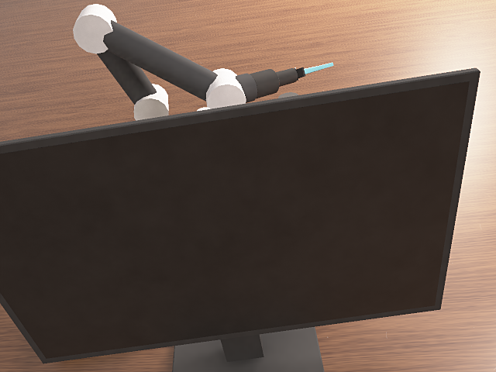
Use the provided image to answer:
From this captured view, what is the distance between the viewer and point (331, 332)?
69.6 centimetres

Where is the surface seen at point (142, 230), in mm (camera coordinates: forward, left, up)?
(500, 116, -49)

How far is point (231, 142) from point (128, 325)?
30.5 centimetres

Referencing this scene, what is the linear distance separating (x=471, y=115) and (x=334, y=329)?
15.68 inches

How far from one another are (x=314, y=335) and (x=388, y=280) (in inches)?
6.84

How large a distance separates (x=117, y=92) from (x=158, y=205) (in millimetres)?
1208

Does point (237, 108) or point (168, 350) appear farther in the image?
point (168, 350)

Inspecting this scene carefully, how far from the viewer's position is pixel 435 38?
5.146 ft

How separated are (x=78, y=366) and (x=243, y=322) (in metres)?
0.298

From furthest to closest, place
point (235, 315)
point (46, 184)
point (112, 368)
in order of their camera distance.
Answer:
point (112, 368) > point (235, 315) > point (46, 184)

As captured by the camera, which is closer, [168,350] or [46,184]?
[46,184]

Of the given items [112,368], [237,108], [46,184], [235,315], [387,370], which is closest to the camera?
[237,108]

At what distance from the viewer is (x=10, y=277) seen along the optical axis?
0.531 metres

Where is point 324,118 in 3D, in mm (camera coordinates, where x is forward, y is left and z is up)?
(431, -72, 64)

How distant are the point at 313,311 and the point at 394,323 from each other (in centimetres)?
17.3

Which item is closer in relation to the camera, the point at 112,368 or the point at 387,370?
the point at 387,370

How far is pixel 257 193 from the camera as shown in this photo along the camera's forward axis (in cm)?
47.9

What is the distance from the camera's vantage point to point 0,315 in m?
0.821

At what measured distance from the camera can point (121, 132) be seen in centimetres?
42.9

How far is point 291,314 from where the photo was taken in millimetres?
598

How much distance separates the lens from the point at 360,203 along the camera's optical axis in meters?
0.495

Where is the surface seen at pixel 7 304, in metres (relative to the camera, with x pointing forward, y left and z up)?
(0.558, 0.295, -0.146)

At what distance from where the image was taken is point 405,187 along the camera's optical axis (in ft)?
1.594
